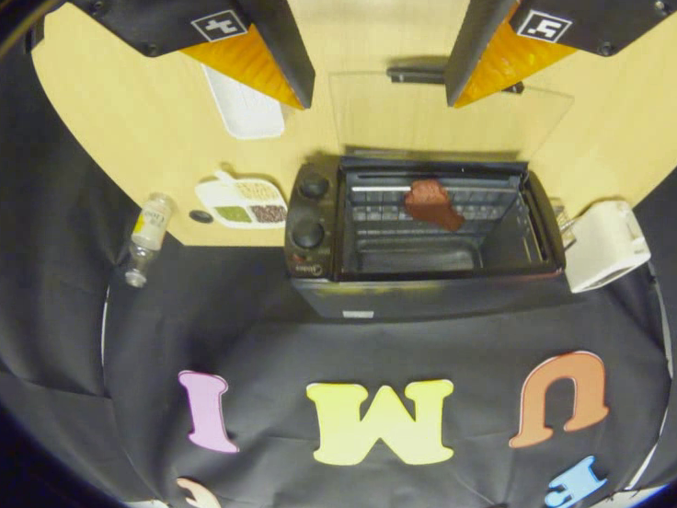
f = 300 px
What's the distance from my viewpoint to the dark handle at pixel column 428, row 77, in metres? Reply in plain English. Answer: The dark handle at pixel column 428, row 77 lies at roughly 0.222 meters from the camera.
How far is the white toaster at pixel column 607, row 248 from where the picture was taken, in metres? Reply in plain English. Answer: Seen from the camera, the white toaster at pixel column 607, row 248 lies at a depth of 0.409 meters.
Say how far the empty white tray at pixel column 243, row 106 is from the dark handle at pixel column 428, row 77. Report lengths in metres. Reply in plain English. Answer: Going straight from the empty white tray at pixel column 243, row 106 to the dark handle at pixel column 428, row 77 covers 0.198 meters.
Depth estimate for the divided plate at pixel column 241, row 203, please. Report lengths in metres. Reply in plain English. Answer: The distance between the lens and the divided plate at pixel column 241, row 203 is 0.505 meters.
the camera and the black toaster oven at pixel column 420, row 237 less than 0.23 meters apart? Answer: No.
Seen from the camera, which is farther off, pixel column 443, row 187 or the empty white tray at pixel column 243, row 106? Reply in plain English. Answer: Looking at pixel column 443, row 187 and the empty white tray at pixel column 243, row 106, the one further back is pixel column 443, row 187.
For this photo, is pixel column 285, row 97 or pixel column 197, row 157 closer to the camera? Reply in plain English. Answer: Of pixel column 285, row 97 and pixel column 197, row 157, the camera is closer to pixel column 285, row 97.
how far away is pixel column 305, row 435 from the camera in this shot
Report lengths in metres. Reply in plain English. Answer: The estimated depth of pixel column 305, row 435 from the camera is 0.629 meters.
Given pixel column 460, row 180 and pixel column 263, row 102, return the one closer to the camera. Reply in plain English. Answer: Weighing pixel column 460, row 180 against pixel column 263, row 102 for camera distance, the nearer is pixel column 263, row 102.
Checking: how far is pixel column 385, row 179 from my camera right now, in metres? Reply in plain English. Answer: Pixel column 385, row 179 appears at a camera distance of 0.389 meters.
